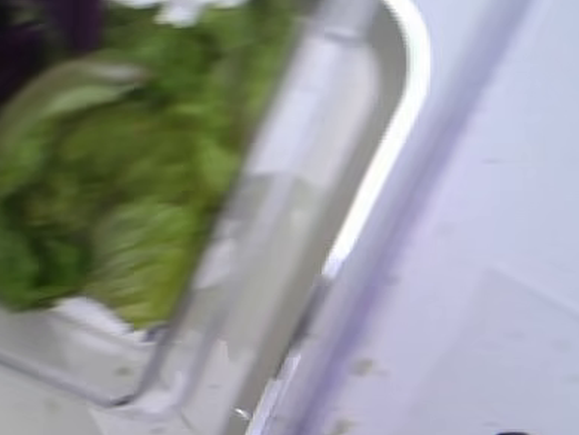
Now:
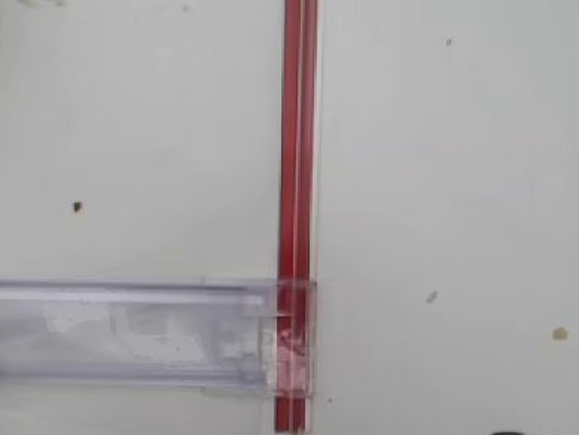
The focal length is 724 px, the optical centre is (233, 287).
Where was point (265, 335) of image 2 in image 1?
out of view
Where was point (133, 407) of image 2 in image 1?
out of view
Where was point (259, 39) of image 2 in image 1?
out of view
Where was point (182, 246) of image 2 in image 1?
out of view
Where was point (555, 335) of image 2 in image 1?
out of view
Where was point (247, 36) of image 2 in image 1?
out of view
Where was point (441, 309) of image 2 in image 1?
out of view
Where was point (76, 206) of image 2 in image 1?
out of view
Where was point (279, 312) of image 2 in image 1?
out of view
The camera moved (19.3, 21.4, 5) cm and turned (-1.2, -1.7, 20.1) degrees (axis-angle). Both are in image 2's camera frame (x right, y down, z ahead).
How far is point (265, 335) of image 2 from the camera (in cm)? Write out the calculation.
Same point in image 1: out of view, so can't triangulate
Depth by eye ~ 23.4 cm
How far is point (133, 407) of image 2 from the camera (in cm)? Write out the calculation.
Same point in image 1: out of view, so can't triangulate
Depth by eye ~ 24.0 cm
